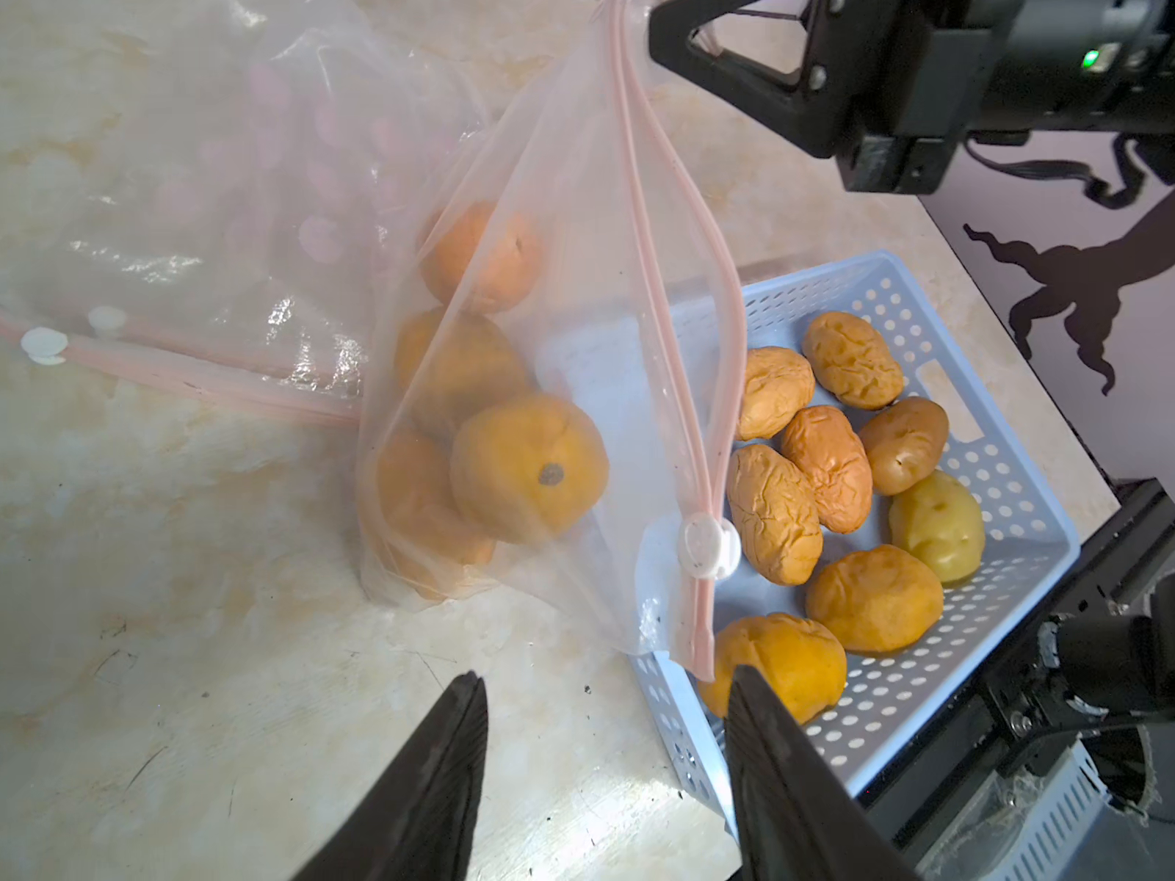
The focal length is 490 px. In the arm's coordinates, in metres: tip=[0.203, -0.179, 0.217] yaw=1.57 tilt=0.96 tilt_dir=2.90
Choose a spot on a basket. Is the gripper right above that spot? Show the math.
Basket: pixel (896, 692)
Spot straight below the gripper: (481, 689)
Gap right in the image ≈ 0.224 m
Gap up in the image ≈ -0.002 m
Image right, in the arm's axes = (cos(yaw), sin(yaw)) = (cos(1.57), sin(1.57)) = (0.001, 1.000)
Image up, in the arm's axes = (-sin(yaw), cos(yaw)) = (-1.000, 0.001)
Move = gap right · image right + gap up · image up = 0.224 · (0.001, 1.000) + (-0.002) · (-1.000, 0.001) = (0.002, 0.224) m
New position = tip + move = (0.203, -0.179) + (0.002, 0.224) = (0.205, 0.045) m
Distance to move = √(0.002² + 0.224²) = 0.224 m
Lined up (within 0.02 m)? 0.224 ≥ 0.02, so no
